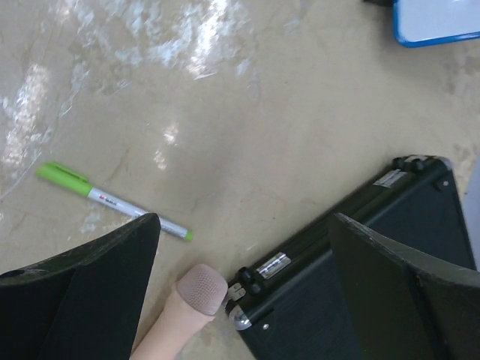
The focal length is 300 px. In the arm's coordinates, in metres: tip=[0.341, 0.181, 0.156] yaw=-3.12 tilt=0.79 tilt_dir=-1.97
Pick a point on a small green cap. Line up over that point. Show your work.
Small green cap: pixel (55, 172)
Where the gripper would land: (186, 179)
Gap right in the image ~ -0.108 m
Gap up in the image ~ 0.012 m
Image right, in the arm's axes = (cos(yaw), sin(yaw)) = (cos(-3.12), sin(-3.12)) = (-1.000, -0.022)
Image up, in the arm's axes = (-sin(yaw), cos(yaw)) = (0.022, -1.000)
Move = gap right * image right + gap up * image up = -0.108 * (-1.000, -0.022) + 0.012 * (0.022, -1.000) = (0.108, -0.010) m
Target = tip + move = (0.341, 0.181) + (0.108, -0.010) = (0.449, 0.171) m
Distance to move = sqrt(0.108**2 + (-0.010)**2) = 0.108 m
Lined up before moving (within 0.02 m)? 0.108 >= 0.02, so no
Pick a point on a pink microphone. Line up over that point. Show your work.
Pink microphone: pixel (193, 301)
Where the gripper would land: (186, 179)
Gap right in the image ~ -0.007 m (measured parallel to the ground, though from here the point appears right of the landing spot)
Gap up in the image ~ -0.102 m
Image right, in the arm's axes = (cos(yaw), sin(yaw)) = (cos(-3.12), sin(-3.12)) = (-1.000, -0.022)
Image up, in the arm's axes = (-sin(yaw), cos(yaw)) = (0.022, -1.000)
Move = gap right * image right + gap up * image up = -0.007 * (-1.000, -0.022) + (-0.102) * (0.022, -1.000) = (0.005, 0.102) m
Target = tip + move = (0.341, 0.181) + (0.005, 0.102) = (0.346, 0.283) m
Distance to move = sqrt(0.005**2 + 0.102**2) = 0.102 m
Lined up before moving (within 0.02 m)? 0.102 >= 0.02, so no
